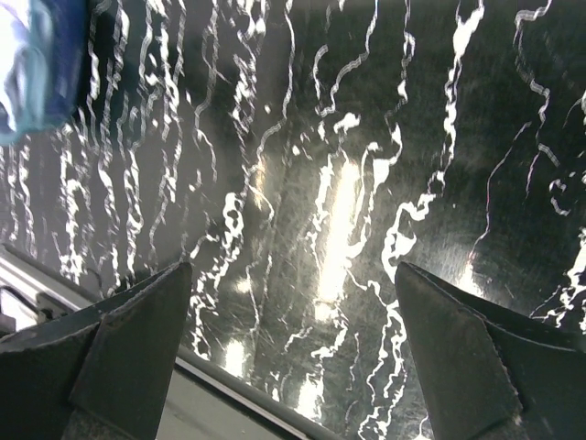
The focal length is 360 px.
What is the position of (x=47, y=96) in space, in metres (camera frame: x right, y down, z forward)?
(-0.302, -0.154, 0.429)

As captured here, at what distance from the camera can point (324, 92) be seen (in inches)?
11.87

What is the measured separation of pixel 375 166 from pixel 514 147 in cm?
9.7

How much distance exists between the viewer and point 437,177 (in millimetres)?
267

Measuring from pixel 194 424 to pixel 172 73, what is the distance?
1.368 ft

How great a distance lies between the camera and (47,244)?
57.1 cm

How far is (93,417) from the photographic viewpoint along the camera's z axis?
79mm

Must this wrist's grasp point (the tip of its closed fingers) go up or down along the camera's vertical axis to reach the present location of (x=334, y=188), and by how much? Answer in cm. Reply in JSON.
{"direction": "up", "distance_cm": 5.0}

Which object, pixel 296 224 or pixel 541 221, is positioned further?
pixel 296 224

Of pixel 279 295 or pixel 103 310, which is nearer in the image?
pixel 103 310

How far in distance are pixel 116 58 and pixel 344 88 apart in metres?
0.301

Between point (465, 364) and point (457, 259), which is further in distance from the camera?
point (457, 259)

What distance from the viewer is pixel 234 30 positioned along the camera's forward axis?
1.109 ft

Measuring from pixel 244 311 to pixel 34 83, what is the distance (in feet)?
1.179

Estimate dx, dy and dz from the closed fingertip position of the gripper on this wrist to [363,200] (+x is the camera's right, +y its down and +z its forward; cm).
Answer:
(5.7, -3.9, 14.9)

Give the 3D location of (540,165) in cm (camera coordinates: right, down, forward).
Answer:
(16.1, -3.9, 23.4)

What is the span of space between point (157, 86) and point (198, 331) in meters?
0.284

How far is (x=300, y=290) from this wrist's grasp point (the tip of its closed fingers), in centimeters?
19.7

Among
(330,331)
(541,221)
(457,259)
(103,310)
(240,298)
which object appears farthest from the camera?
(240,298)

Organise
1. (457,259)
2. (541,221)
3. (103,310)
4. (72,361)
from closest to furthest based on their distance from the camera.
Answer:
(72,361) < (103,310) < (541,221) < (457,259)

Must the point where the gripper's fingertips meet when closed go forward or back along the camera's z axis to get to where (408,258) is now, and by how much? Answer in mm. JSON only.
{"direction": "forward", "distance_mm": 137}

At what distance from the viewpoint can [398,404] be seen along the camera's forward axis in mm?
308

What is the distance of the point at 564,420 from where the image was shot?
60 mm

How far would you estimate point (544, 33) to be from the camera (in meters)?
0.224

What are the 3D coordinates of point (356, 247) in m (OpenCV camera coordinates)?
(0.051, 0.020, 0.307)

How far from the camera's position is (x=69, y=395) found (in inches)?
2.75

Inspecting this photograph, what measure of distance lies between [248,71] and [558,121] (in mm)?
252
